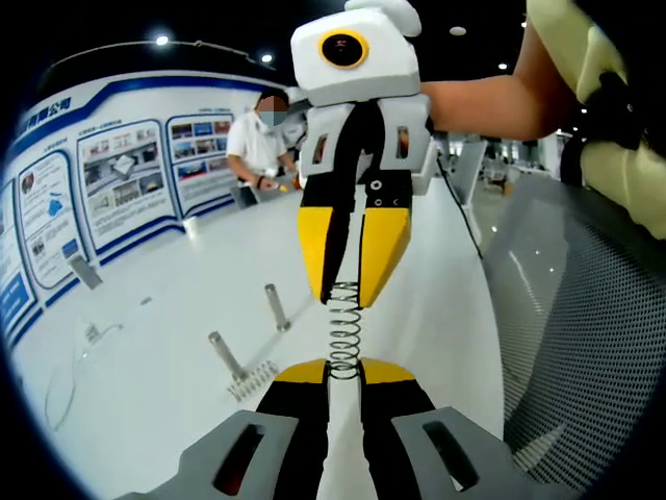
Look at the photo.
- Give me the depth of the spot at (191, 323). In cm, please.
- Looks like 26.5 cm.
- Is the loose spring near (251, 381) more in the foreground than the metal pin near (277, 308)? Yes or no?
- Yes
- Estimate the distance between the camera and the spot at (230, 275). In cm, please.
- Somewhere near 40.2 cm.
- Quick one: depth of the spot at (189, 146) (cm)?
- 175.7 cm, roughly.
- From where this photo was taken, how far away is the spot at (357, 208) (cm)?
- I'd say 74.1 cm.
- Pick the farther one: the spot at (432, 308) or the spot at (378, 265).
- I'd go with the spot at (432, 308).
